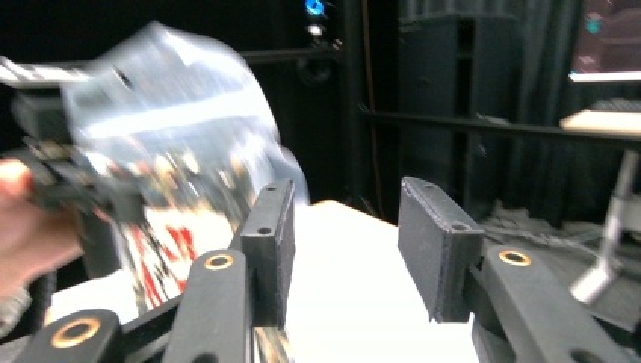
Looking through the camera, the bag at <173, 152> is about 6.3 inches away.
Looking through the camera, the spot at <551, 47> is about 68.4 inches away.
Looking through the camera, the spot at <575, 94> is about 68.7 inches away.
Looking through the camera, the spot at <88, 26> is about 38.2 inches away.
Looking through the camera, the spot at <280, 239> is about 3.1 inches away.
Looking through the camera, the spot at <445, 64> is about 59.2 inches away.
